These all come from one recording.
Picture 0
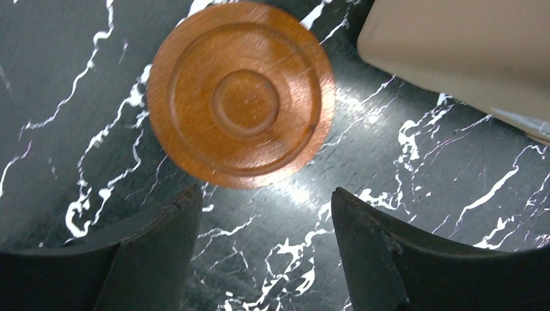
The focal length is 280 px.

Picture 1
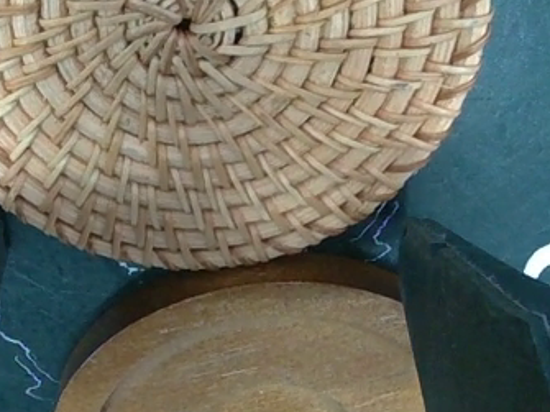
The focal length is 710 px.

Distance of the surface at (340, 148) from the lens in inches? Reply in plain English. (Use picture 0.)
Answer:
From the lens, the surface at (340, 148) is about 7.7 inches away.
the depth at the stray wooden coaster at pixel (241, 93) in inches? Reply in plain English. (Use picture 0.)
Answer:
The estimated depth of the stray wooden coaster at pixel (241, 93) from the camera is 6.6 inches.
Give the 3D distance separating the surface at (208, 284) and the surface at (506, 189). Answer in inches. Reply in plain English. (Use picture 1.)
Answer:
Measured point to point, the surface at (208, 284) and the surface at (506, 189) are 2.7 inches apart.
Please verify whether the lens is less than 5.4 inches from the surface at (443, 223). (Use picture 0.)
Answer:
No.
